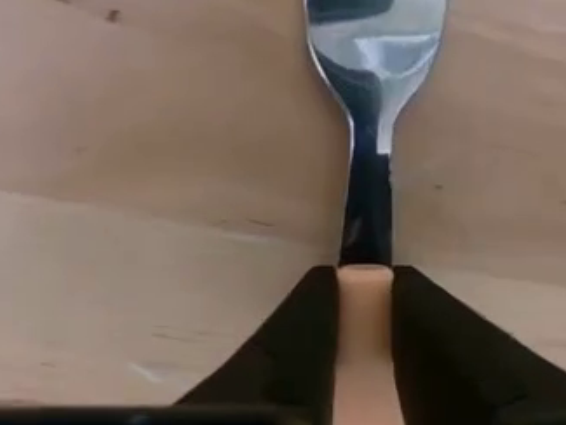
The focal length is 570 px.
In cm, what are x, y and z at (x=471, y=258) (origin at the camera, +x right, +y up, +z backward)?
(3.5, -0.9, -10.4)

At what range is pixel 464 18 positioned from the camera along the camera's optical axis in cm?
8.8

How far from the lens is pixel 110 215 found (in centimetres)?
10.1

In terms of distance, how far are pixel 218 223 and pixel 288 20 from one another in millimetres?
37

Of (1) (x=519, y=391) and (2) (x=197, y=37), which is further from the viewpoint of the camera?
(2) (x=197, y=37)

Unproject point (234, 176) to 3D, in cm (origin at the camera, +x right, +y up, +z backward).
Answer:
(-0.8, 0.6, -9.8)

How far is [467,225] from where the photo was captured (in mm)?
102

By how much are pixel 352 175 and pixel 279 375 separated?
0.132ft

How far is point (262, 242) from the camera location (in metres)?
0.103

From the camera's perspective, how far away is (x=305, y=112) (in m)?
0.095

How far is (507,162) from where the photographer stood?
3.86 inches

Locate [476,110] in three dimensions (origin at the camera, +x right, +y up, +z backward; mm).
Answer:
(33, 17, -94)

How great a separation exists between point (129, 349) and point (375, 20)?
7.5 centimetres

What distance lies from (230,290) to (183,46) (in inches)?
1.74

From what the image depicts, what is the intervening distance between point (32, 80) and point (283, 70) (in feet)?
0.133

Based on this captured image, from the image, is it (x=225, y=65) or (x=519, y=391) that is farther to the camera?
(x=225, y=65)

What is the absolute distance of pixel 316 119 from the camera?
3.75 inches

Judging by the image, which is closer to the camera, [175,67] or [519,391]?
[519,391]

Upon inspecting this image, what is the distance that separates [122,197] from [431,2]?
6.1 centimetres

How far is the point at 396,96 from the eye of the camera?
0.293ft

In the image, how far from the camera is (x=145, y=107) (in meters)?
0.094
